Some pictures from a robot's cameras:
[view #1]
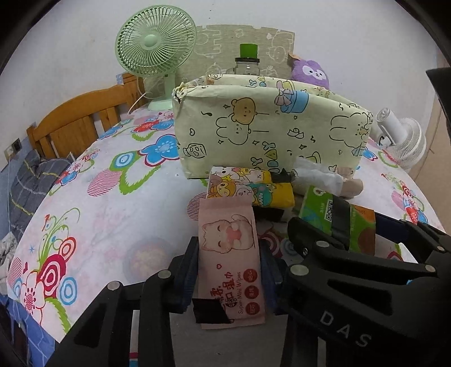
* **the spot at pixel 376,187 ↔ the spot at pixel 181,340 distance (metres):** 0.275
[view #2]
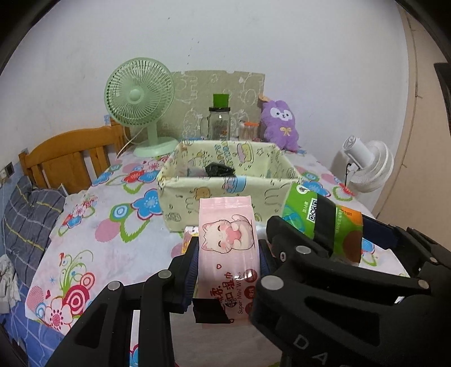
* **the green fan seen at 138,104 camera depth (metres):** 0.374
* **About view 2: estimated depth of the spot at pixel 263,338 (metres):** 0.136
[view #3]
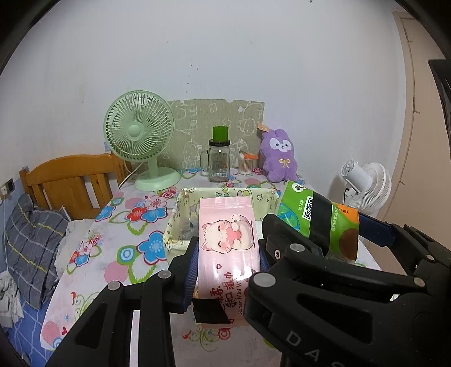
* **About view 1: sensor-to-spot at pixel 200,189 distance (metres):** 0.175
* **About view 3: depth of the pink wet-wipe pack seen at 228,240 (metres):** 0.108
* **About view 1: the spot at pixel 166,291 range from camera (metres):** 0.067
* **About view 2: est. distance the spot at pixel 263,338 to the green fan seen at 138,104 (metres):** 0.541
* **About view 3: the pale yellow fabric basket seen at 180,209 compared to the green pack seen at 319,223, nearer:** green pack
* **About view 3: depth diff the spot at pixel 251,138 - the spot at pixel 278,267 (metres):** 0.599
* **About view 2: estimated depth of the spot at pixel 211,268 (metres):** 0.099
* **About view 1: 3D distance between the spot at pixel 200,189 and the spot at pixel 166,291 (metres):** 0.120
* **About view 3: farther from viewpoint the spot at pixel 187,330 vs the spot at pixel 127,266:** spot at pixel 127,266
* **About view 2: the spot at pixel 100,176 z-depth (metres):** 0.406
